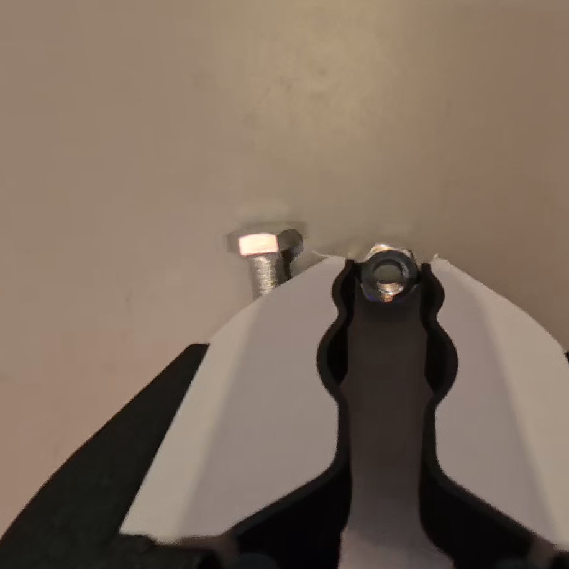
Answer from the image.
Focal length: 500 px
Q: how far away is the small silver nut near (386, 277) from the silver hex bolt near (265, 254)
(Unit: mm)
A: 33 mm
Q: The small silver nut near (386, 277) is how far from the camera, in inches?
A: 5.4 in
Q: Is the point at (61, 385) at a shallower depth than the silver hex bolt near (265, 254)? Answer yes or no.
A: no
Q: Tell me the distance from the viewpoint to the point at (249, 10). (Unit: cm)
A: 14.2 cm
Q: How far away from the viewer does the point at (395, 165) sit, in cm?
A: 14.2 cm
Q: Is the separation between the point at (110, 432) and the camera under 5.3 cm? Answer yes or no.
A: no
